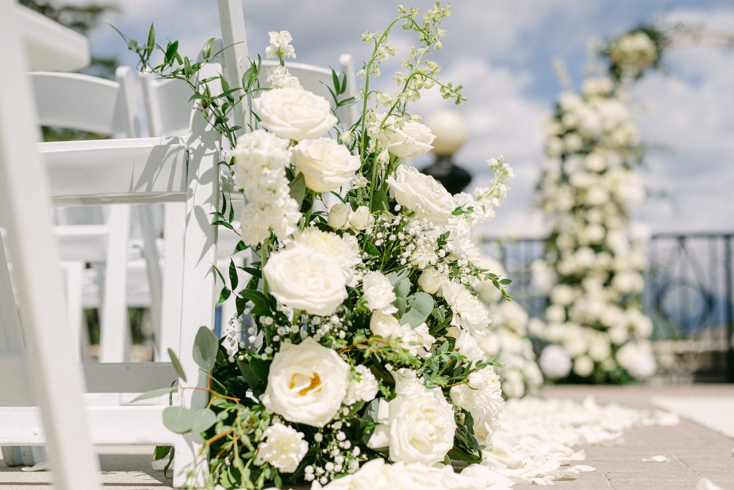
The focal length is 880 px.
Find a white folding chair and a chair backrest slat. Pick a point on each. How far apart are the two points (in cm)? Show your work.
White folding chair: pixel (103, 120), depth ≈ 201.3 cm
Chair backrest slat: pixel (80, 103), depth ≈ 195.1 cm
Offset across the image ≈ 4.2 cm
Depth offset = 201.3 - 195.1 = 6.2 cm
Total distance = √(offset across the image² + depth offset²) = √(4.2² + 6.2²) = 7.5 cm
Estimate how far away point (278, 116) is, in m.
1.296
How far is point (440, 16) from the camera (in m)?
1.419
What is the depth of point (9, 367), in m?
1.347
